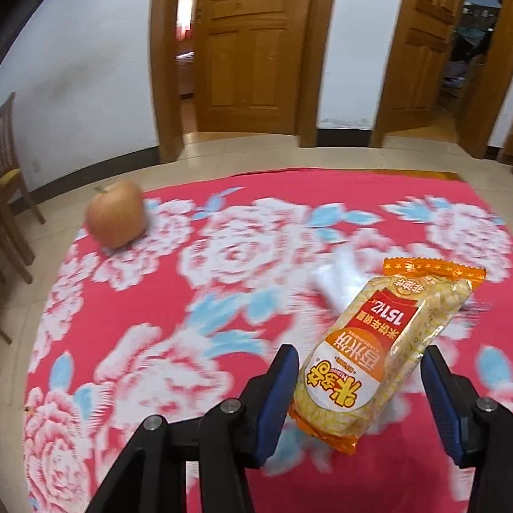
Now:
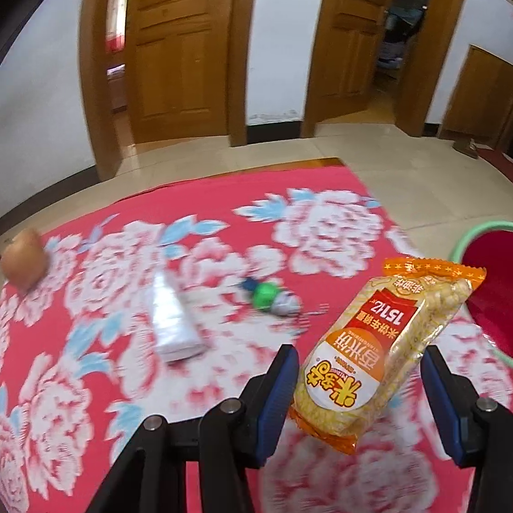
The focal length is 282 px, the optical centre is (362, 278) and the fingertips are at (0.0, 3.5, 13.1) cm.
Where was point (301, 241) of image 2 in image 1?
[453, 246]
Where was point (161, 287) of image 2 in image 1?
[350, 269]
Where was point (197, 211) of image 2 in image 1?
[343, 200]
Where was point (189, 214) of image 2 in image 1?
[335, 202]
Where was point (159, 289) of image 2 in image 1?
[348, 270]
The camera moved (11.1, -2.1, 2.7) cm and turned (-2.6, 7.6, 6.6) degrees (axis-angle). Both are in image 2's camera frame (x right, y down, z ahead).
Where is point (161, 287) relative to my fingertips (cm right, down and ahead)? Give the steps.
Match in image 1: (350, 269)
Lens distortion: too large to triangulate
Depth by eye: about 16.8 cm
Right of the camera: about -14.7 cm
Down from the camera: about 0.7 cm
From the fingertips = (right, down, depth) - fingertips = (-14.7, 0.7, 16.8) - (0.0, 3.5, 13.1) = (-14.7, -2.8, 3.7) cm
Would the fingertips close on that exact spot? no
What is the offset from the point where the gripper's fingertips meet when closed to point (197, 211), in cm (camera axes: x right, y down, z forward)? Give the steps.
Match in image 1: (343, 200)
Lens distortion: too large to triangulate
Depth by eye: about 26.6 cm
Right of the camera: about -18.1 cm
Down from the camera: about -7.4 cm
From the fingertips = (right, down, depth) - fingertips = (-18.1, -7.4, 26.6) - (0.0, 3.5, 13.1) = (-18.1, -10.9, 13.5) cm
Would the fingertips close on that exact spot? no
